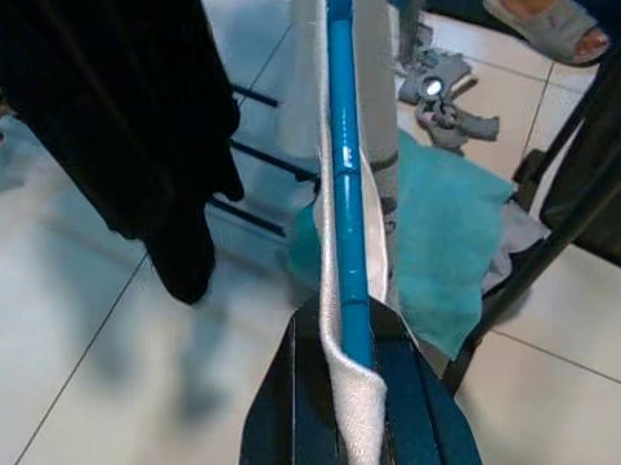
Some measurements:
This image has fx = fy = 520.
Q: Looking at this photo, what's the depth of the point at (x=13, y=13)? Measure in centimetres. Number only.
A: 32.9
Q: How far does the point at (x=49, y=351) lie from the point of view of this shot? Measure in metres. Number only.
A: 0.834
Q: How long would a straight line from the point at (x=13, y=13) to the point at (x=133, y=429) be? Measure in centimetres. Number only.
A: 63.8
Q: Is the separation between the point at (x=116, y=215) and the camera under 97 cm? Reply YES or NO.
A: YES
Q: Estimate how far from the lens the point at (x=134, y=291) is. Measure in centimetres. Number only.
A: 87.1
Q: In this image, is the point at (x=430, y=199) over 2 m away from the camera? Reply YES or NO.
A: NO
